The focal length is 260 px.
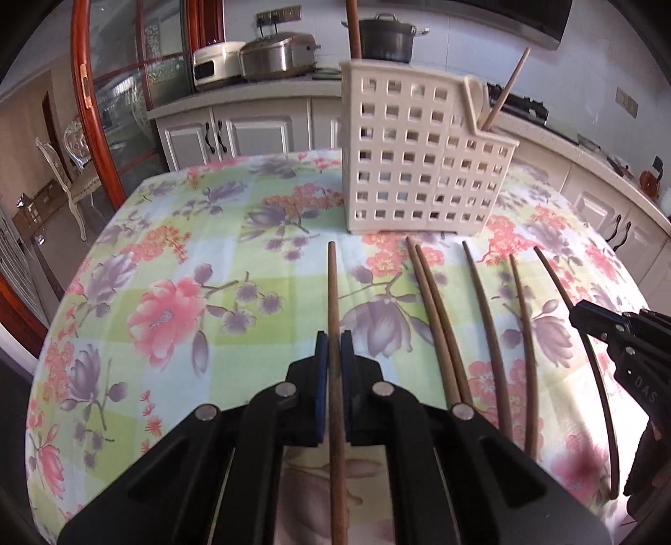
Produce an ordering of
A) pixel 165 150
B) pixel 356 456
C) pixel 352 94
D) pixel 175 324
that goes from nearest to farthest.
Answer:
pixel 356 456
pixel 352 94
pixel 175 324
pixel 165 150

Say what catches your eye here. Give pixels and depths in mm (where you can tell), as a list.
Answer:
- brown wooden chopstick (331, 285)
- cream slotted basket (419, 167): 182 mm
- red-framed glass door (84, 105)
- kitchen counter (251, 97): 607 mm
- floral tablecloth (176, 302): 180 mm

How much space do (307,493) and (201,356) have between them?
109mm

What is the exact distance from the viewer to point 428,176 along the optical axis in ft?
0.625

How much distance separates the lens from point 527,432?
0.107 m

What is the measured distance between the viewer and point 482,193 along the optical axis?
0.648ft

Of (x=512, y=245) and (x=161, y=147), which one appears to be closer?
(x=512, y=245)

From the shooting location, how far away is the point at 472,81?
0.173 m

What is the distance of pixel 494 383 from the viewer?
5.36 inches

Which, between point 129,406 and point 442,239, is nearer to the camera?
point 129,406

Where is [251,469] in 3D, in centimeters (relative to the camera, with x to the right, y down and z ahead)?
(-2.0, 4.7, 4.7)

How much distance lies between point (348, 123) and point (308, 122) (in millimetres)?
592

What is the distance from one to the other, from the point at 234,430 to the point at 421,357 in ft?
0.403

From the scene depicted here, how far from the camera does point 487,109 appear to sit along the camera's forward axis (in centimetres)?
18.4

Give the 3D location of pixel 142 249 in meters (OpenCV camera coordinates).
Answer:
(-0.211, -0.029, 0.227)

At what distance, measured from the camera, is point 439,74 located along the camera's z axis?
123 mm

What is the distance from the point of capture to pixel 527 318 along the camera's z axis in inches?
6.43

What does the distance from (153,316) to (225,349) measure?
77 mm
